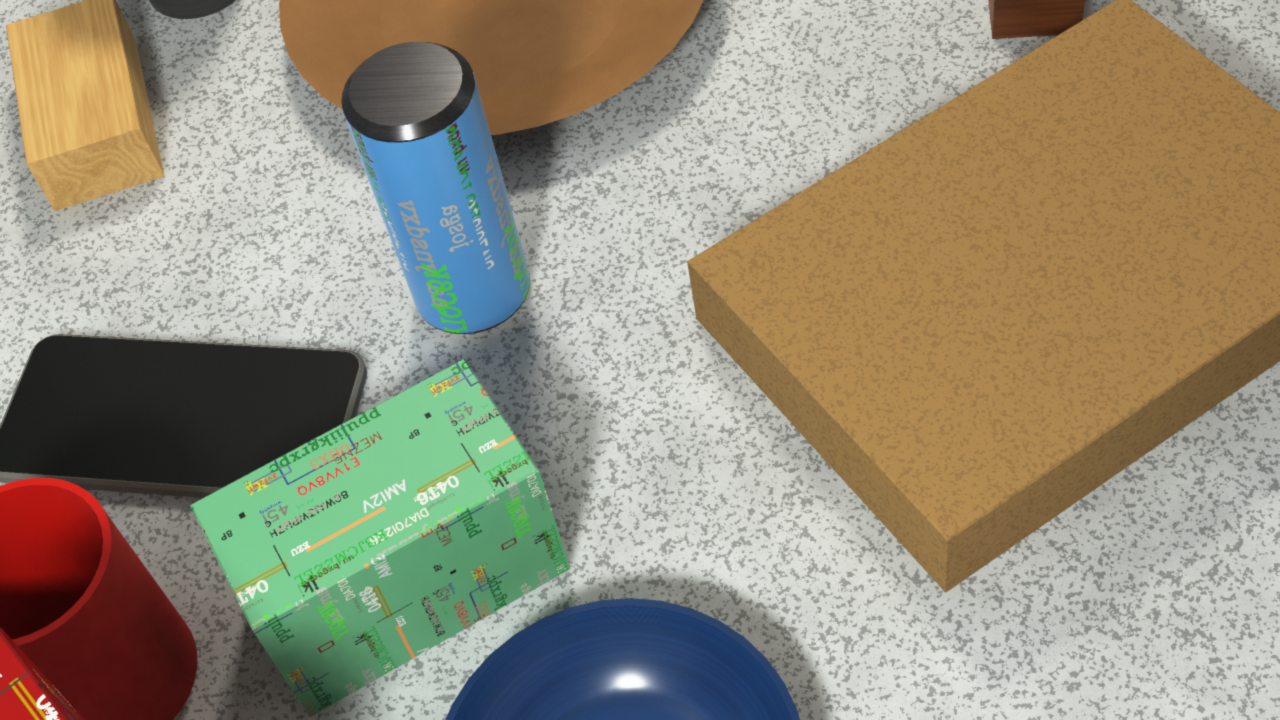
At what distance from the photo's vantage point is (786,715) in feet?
2.07

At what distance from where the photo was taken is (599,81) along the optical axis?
84.3cm

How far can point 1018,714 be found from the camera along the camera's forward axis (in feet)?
2.14

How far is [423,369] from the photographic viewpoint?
77.6 cm

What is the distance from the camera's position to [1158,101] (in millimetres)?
758

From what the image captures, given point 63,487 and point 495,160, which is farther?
point 495,160

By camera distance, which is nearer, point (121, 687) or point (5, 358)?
point (121, 687)

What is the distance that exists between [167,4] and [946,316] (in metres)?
0.46

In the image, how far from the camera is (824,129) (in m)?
0.83

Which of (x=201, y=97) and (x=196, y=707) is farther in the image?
(x=201, y=97)

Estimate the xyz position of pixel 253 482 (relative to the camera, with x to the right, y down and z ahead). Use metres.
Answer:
(-0.144, 0.046, 0.660)

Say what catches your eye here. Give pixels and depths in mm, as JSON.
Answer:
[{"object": "phone", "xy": [169, 411], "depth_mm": 769}, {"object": "block", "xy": [82, 103], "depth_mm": 848}]

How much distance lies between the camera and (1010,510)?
665 millimetres

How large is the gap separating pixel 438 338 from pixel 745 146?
17.1 cm

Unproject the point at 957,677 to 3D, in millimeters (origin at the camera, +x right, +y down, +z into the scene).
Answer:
(119, 119, 663)

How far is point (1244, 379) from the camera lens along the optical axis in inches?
28.15

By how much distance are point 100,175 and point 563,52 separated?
0.23m

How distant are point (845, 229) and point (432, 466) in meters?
0.21
